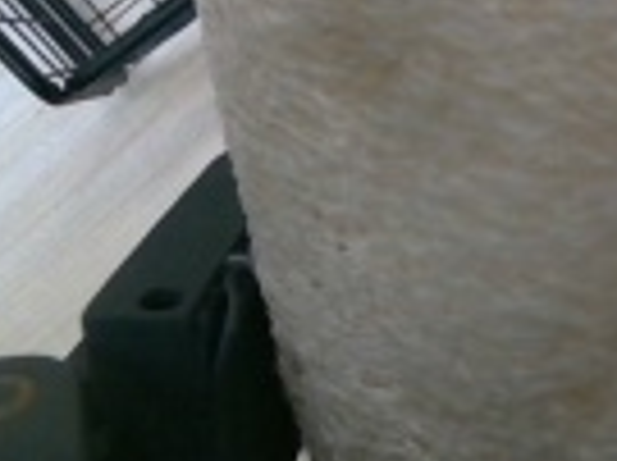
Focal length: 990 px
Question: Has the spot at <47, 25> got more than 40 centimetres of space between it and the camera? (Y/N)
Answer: N

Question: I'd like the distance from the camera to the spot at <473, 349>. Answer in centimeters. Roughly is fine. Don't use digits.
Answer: Six centimetres

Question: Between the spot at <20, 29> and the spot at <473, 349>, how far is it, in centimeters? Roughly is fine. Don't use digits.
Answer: Twenty-two centimetres

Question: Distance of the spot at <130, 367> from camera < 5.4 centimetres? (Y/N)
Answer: N

